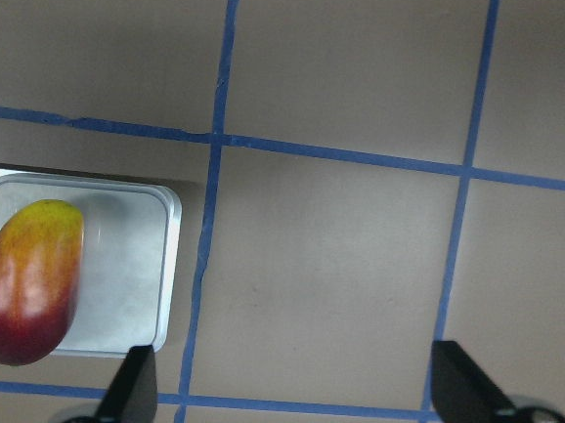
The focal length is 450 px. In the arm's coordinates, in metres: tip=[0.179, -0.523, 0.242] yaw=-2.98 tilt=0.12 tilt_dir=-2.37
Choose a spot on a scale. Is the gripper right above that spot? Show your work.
Scale: at (131, 218)
Going straight down, the gripper lands at: (242, 242)
Offset right in the picture: about -0.092 m
Offset up in the picture: about 0.029 m
Picture right, in the arm's axes = (cos(yaw), sin(yaw)) = (cos(-2.98), sin(-2.98)) = (-0.987, -0.161)
Picture up, in the arm's axes = (-sin(yaw), cos(yaw)) = (0.161, -0.987)
Move = offset right * picture right + offset up * picture up = -0.092 * (-0.987, -0.161) + 0.029 * (0.161, -0.987) = (0.095, -0.014) m
Target = tip + move = (0.179, -0.523) + (0.095, -0.014) = (0.274, -0.537) m
Distance to move = sqrt(0.095^2 + (-0.014)^2) = 0.096 m
Lined up (within 0.02 m)? 0.096 >= 0.02, so no
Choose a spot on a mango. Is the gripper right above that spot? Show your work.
Mango: at (29, 288)
Going straight down, the gripper lands at: (242, 242)
Offset right in the picture: about -0.145 m
Offset up in the picture: about -0.009 m
Picture right, in the arm's axes = (cos(yaw), sin(yaw)) = (cos(-2.98), sin(-2.98)) = (-0.987, -0.161)
Picture up, in the arm's axes = (-sin(yaw), cos(yaw)) = (0.161, -0.987)
Move = offset right * picture right + offset up * picture up = -0.145 * (-0.987, -0.161) + (-0.009) * (0.161, -0.987) = (0.142, 0.032) m
Target = tip + move = (0.179, -0.523) + (0.142, 0.032) = (0.321, -0.491) m
Distance to move = sqrt(0.142^2 + 0.032^2) = 0.146 m
Lined up (within 0.02 m)? 0.146 >= 0.02, so no
